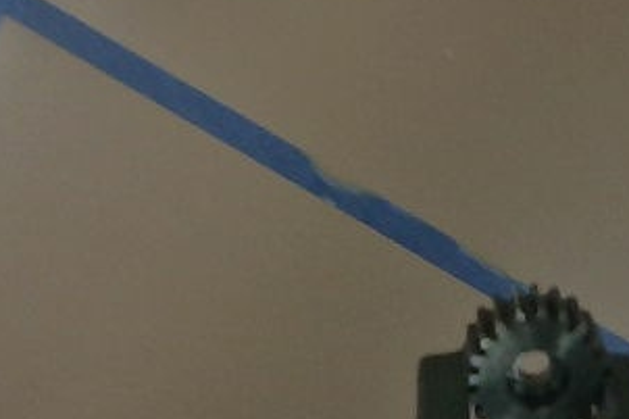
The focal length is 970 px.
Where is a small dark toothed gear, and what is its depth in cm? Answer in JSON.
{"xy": [536, 355], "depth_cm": 15.6}
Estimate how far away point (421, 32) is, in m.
0.29
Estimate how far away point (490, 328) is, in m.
0.15
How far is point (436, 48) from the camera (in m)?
0.29
